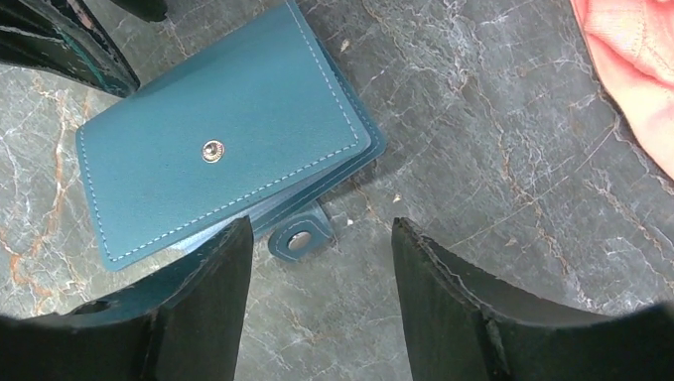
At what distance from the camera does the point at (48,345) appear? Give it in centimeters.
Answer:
4.4 centimeters
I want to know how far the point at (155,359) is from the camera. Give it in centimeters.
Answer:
6.5 centimeters
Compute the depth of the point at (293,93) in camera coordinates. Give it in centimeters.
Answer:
15.7 centimeters
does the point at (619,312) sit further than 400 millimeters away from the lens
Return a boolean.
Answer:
False
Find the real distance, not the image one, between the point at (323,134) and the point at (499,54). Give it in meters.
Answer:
0.096 meters
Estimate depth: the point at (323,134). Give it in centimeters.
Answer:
15.2 centimeters
